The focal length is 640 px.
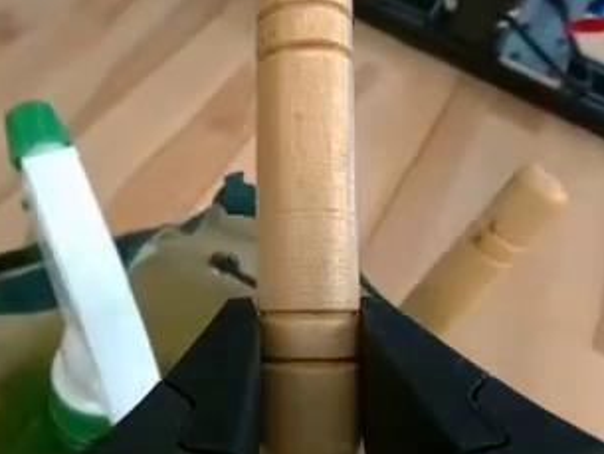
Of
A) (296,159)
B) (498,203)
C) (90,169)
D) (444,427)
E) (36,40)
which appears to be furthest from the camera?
(36,40)

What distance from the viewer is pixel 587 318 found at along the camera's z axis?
0.399 meters

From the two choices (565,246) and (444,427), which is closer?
(444,427)

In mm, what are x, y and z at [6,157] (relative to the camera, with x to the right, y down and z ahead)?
(-173, -41, 365)

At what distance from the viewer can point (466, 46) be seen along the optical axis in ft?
1.706

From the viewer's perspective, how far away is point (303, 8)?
10.1cm

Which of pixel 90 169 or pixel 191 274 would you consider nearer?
pixel 191 274

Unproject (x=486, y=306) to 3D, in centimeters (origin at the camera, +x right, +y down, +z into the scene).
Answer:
(10.7, 4.6, 38.6)

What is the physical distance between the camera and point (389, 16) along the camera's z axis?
52.6cm

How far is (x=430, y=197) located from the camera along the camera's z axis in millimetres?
431

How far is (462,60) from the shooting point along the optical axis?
52.7 cm

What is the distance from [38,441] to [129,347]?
0.186ft

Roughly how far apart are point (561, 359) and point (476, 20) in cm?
26.7

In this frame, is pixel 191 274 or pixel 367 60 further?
pixel 367 60

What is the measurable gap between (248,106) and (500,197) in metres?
0.278

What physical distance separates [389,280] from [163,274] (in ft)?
0.693

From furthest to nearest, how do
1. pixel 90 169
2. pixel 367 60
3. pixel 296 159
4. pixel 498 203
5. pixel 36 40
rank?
pixel 367 60 > pixel 36 40 > pixel 90 169 > pixel 498 203 > pixel 296 159

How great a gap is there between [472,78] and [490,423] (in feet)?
1.622

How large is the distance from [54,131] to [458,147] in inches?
14.16

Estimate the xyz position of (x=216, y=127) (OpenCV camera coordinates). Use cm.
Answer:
(-5.6, -6.5, 42.1)

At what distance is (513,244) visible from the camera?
0.192 m

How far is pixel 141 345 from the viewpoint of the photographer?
0.493 feet

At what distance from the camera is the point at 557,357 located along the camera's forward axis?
37.6 centimetres
